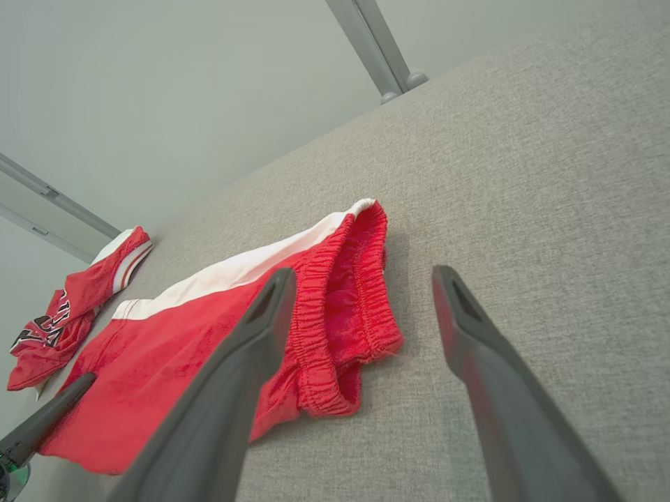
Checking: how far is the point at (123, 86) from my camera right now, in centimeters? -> 71.0 cm
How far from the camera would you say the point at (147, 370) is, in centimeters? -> 26.7 cm
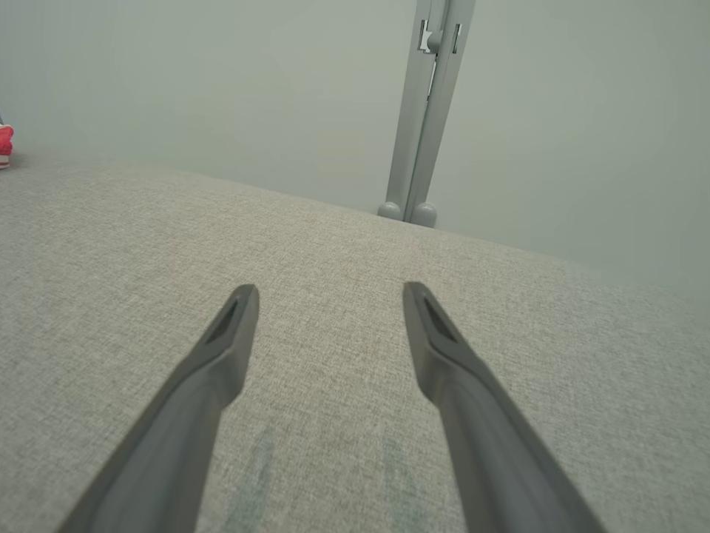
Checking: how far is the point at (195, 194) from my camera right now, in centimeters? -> 30.0 cm
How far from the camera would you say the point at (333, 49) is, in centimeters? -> 50.6 cm
